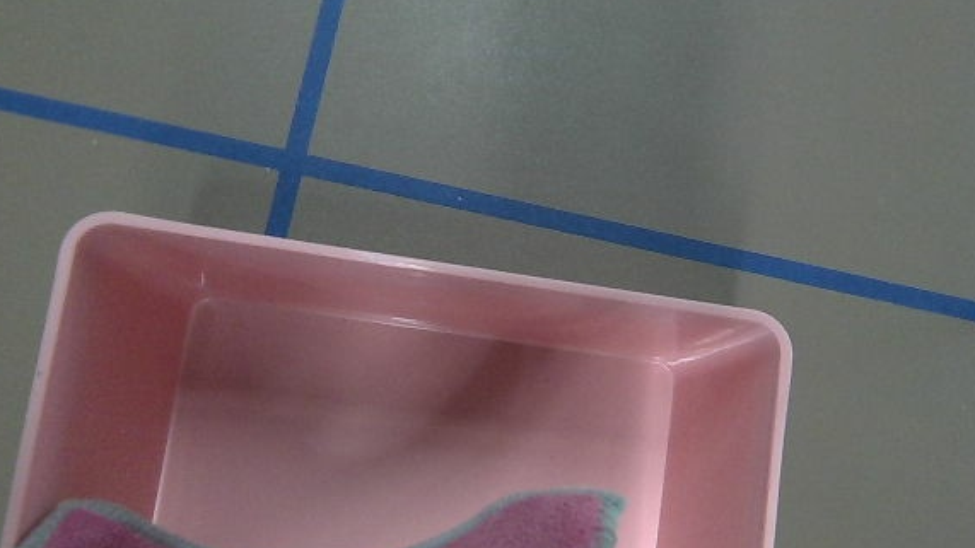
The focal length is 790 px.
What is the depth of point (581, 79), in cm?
38.4
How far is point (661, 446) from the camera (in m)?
0.37
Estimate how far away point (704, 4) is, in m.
0.39
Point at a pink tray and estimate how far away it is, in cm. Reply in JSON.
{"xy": [292, 402], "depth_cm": 35.0}
